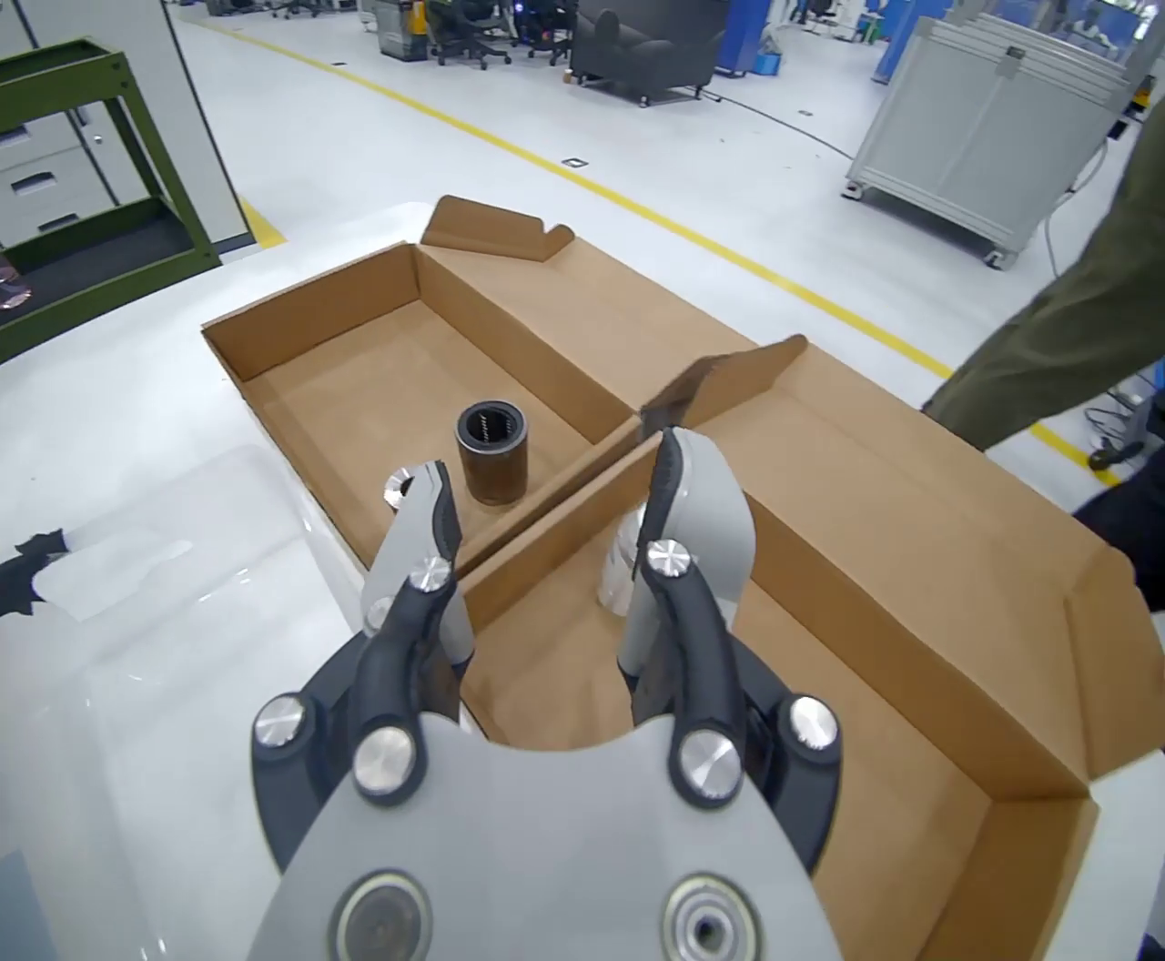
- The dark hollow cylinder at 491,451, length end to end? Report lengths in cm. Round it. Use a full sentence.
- The physical length of the dark hollow cylinder at 491,451 comes to roughly 8 cm.
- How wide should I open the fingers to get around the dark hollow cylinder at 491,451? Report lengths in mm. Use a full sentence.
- The width of the dark hollow cylinder at 491,451 is 48 mm.
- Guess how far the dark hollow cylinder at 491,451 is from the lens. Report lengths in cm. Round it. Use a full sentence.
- Relative to the camera, the dark hollow cylinder at 491,451 sits at a depth of 30 cm.
